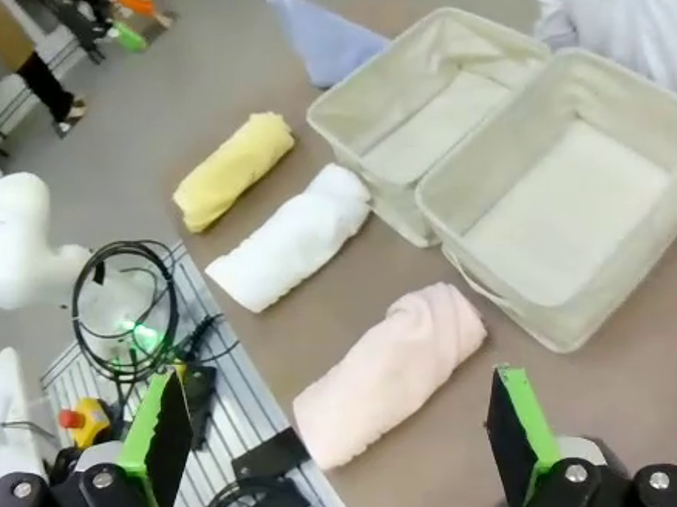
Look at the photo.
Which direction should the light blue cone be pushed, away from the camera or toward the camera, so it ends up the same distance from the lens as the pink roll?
toward the camera
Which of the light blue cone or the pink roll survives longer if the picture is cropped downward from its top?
the pink roll
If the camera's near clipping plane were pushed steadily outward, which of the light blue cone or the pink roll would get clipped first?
the pink roll
